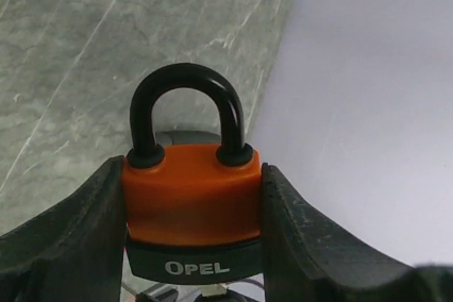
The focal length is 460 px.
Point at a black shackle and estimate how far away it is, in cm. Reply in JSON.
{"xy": [180, 76], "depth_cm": 12.6}
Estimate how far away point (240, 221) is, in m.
0.138
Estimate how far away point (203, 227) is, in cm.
13.7
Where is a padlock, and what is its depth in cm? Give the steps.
Pixel: (191, 184)
Edges: (191, 64), (191, 284)
Span in the image = 284 - 64 = 220 px
True span ≈ 6.7 cm
Distance = focal length · true span / span in the image = 460 · 6.7 / 220 = 14.0 cm
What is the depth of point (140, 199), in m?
0.136
